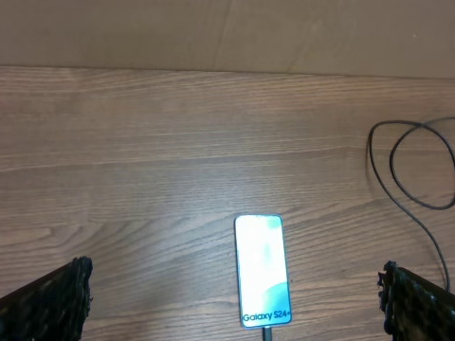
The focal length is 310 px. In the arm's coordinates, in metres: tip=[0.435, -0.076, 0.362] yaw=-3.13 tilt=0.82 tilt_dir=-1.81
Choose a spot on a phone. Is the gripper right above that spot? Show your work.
Phone: pixel (260, 240)
Spot straight below the gripper: (170, 277)
Error right in the picture ≈ 0.129 m
Error up in the picture ≈ 0.056 m
Picture right, in the arm's axes = (cos(yaw), sin(yaw)) = (cos(-3.13), sin(-3.13)) = (-1.000, -0.012)
Picture up, in the arm's axes = (-sin(yaw), cos(yaw)) = (0.012, -1.000)
Move = error right * picture right + error up * picture up = 0.129 * (-1.000, -0.012) + 0.056 * (0.012, -1.000) = (-0.128, -0.058) m
Goal = tip + move = (0.435, -0.076) + (-0.128, -0.058) = (0.307, -0.134) m
Distance to move = sqrt((-0.128)^2 + (-0.058)^2) = 0.141 m
Lined up (within 0.02 m)? 0.141 >= 0.02, so no
